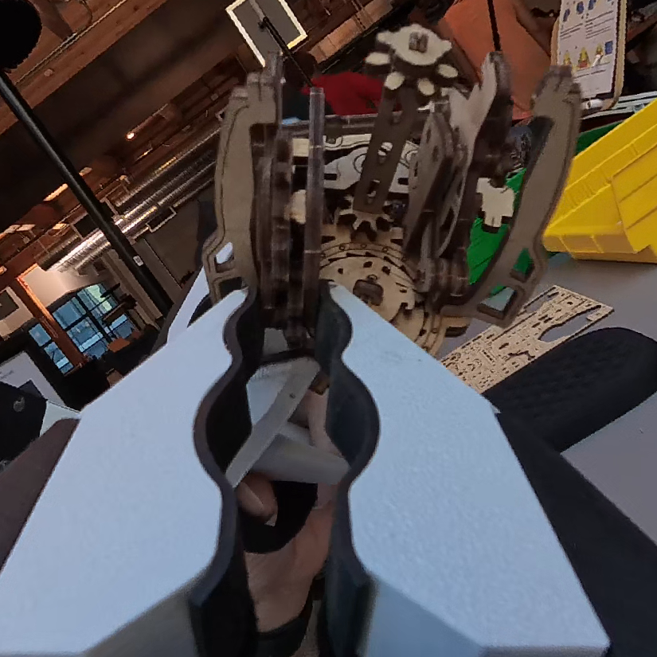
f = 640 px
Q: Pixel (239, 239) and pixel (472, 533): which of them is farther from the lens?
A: Pixel (239, 239), it's more distant.
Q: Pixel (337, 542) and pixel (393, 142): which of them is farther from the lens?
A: Pixel (393, 142), it's more distant.
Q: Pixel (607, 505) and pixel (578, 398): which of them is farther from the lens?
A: Pixel (578, 398), it's more distant.
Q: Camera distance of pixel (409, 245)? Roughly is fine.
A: 151 millimetres, roughly.
